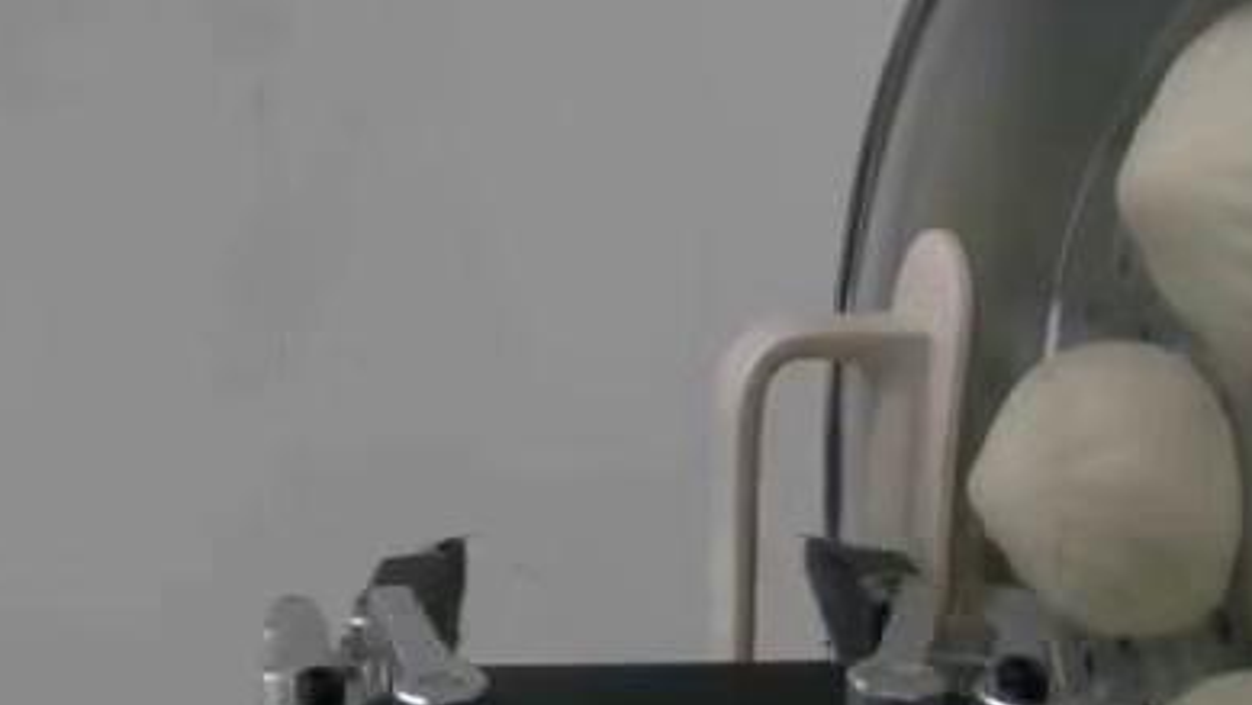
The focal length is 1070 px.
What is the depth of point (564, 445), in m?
0.531
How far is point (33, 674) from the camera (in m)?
0.546
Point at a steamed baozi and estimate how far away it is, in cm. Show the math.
Pixel: (1105, 468)
Edge pixels: (1105, 342), (1105, 632)
Size in pixels = 632 - 342 = 290 px
Actual size ≈ 7.4 cm
Distance = focal length · actual size / size in pixels = 1070 · 7.4 / 290 = 27.3 cm
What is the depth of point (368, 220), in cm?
51.7
